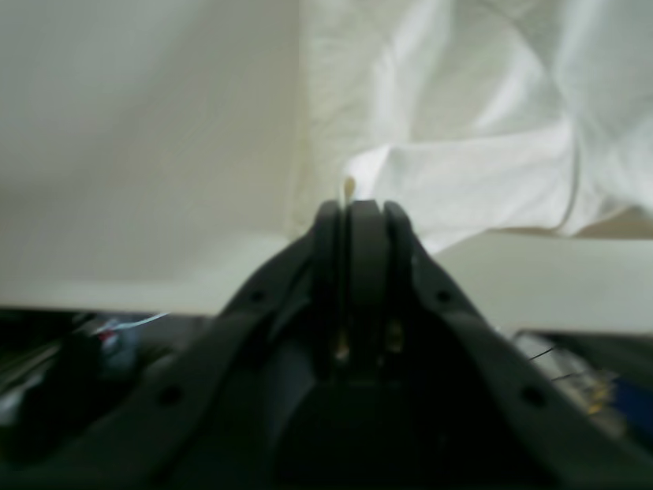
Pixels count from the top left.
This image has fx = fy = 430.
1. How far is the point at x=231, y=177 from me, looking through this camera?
about 9.2 inches
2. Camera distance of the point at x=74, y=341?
about 29.8 inches
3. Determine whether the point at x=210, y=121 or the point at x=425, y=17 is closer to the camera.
the point at x=425, y=17
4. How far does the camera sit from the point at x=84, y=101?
about 9.1 inches
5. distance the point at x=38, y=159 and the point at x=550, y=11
about 10.4 inches
